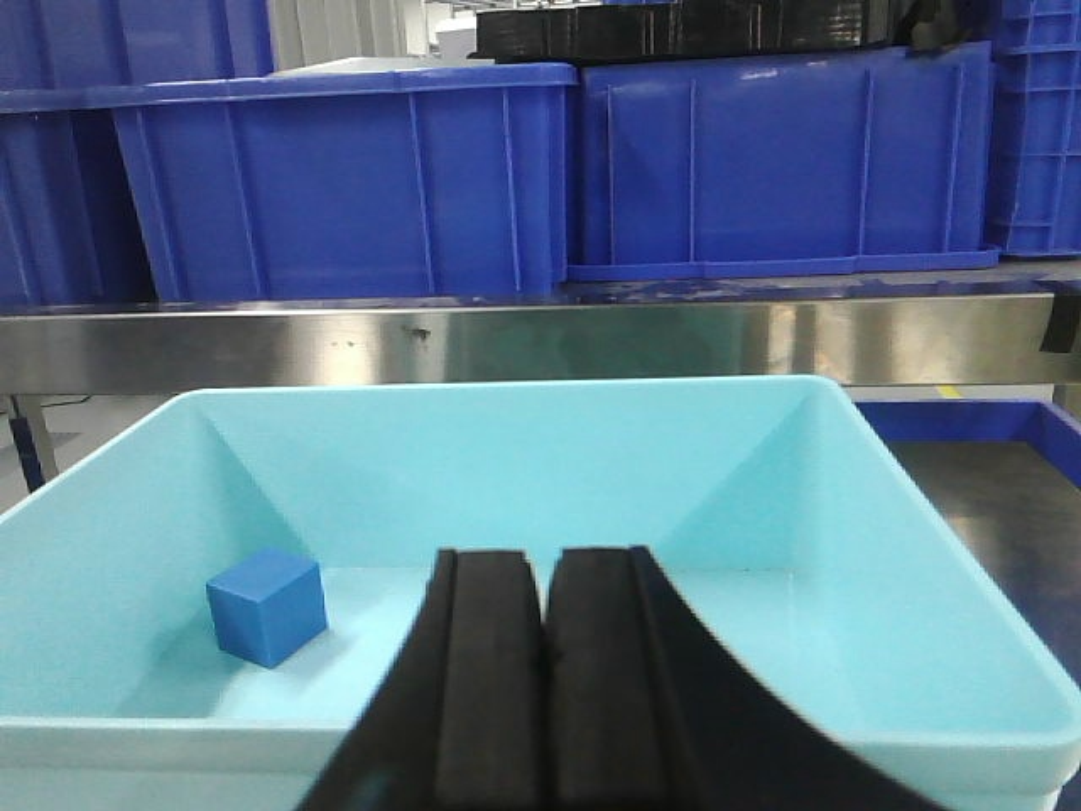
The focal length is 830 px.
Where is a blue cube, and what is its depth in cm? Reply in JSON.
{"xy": [264, 605], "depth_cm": 35.1}
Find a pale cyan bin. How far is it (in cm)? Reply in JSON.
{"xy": [509, 394], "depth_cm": 40.3}
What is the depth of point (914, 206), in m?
0.662
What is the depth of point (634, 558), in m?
0.106
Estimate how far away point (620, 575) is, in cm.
10.2
